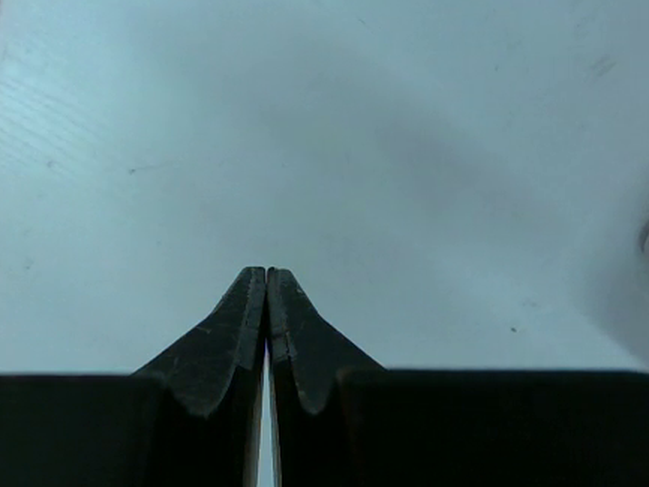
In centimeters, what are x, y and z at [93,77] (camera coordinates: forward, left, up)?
(23.7, 9.7, 7.0)

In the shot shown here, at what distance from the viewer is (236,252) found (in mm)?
283

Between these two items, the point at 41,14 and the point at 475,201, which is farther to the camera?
the point at 475,201

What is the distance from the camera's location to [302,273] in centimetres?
29.5

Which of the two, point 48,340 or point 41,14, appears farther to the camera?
point 48,340

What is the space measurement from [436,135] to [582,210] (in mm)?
91

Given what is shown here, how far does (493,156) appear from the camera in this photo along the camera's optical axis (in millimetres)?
290

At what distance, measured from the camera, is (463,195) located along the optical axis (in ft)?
0.970

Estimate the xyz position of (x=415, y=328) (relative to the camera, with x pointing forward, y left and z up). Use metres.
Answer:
(0.322, -0.047, -0.044)

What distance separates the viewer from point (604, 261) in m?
0.329

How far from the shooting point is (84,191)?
0.838 ft

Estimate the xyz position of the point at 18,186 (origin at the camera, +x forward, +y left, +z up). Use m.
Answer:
(0.249, 0.136, 0.025)

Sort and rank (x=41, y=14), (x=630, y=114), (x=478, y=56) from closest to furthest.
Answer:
(x=41, y=14)
(x=478, y=56)
(x=630, y=114)

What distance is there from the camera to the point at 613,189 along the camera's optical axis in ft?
1.021

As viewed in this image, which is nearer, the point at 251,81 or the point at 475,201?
the point at 251,81

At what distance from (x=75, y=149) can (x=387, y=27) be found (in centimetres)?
14.6

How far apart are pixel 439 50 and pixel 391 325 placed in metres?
0.141

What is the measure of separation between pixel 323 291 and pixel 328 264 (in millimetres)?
15

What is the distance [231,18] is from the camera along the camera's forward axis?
0.239 m

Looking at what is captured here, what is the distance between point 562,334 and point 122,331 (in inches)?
9.34

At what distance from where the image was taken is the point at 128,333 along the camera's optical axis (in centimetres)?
28.9

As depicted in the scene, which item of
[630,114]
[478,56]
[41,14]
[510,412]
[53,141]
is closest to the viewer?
[510,412]
